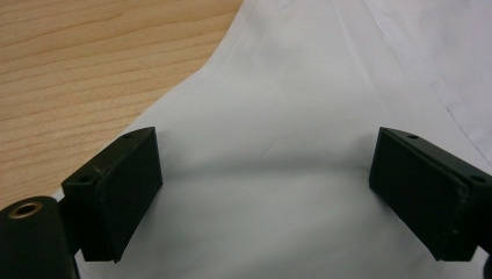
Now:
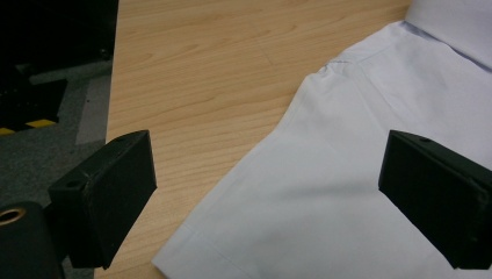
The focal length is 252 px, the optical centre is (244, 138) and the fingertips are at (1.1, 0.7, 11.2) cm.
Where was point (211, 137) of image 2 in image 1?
[109, 77]
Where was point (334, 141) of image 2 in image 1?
[291, 85]
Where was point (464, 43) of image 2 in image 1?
out of view
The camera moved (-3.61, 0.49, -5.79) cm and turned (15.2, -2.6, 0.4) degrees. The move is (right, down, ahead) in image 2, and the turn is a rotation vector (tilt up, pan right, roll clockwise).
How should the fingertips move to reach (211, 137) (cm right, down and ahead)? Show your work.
Match in image 1: (109, 77)
Lens distortion: small
Corrected for the turn = (109, 77) rotated by (-15.2, 2.6, -0.4) degrees = (127, 146)
Disparity in x = 127 − 211 = -84 px
Pixels from centre = 127 − 244 = -117 px
Depth = (focal length × move right − pixels from centre × move ahead) ÷ disparity = (252 × (-3.61) − (-117) × (-5.79)) ÷ (-84) = (-909.72 − 677.43) ÷ (-84) = -1587.15 ÷ (-84) = 18.9 cm
Right of the camera = (x − centre x) × depth ÷ focal length = (211 − 244) × 18.9 ÷ 252 = -2.5 cm
Down from the camera = (y − centre y) × depth ÷ focal length = (137 − 138) × 18.9 ÷ 252 = -0.1 cm
From the fingertips = (right, down, depth) − fingertips = (-2.5, -0.1, 18.9) − (1.1, 0.7, 11.2) = (-3.6, -0.8, 7.7) cm
Between the fingers? no
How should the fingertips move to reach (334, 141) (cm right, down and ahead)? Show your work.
Match in image 1: (291, 85)
Lens distortion: small
Corrected for the turn = (291, 85) rotated by (-15.2, 2.6, -0.4) degrees = (302, 152)
Disparity in x = 302 − 334 = -32 px
Pixels from centre = 302 − 244 = 58 px
Depth = (focal length × move right − pixels from centre × move ahead) ÷ disparity = (252 × (-3.61) − 58 × (-5.79)) ÷ (-32) = (-909.72 − (-335.82)) ÷ (-32) = -573.9 ÷ (-32) = 17.9 cm
Right of the camera = (x − centre x) × depth ÷ focal length = (334 − 244) × 17.9 ÷ 252 = 6.4 cm
Down from the camera = (y − centre y) × depth ÷ focal length = (141 − 138) × 17.9 ÷ 252 = 0.2 cm
From the fingertips = (right, down, depth) − fingertips = (6.4, 0.2, 17.9) − (1.1, 0.7, 11.2) = (5.3, -0.5, 6.7) cm
Between the fingers? no
